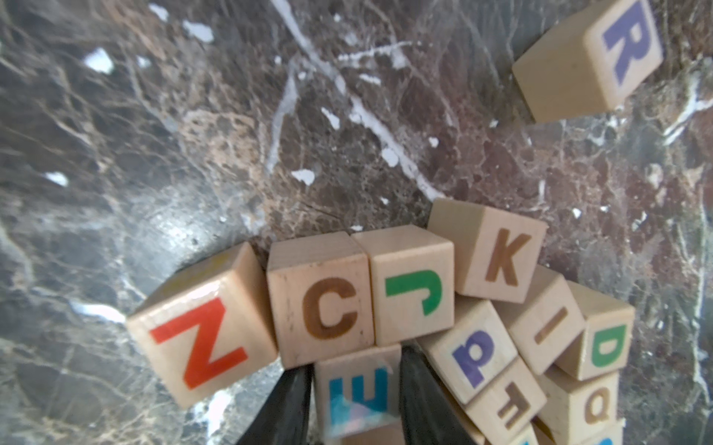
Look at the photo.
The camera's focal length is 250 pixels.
Measured at the fingertips, my distance to the block at (318, 267) is 4.4 cm.
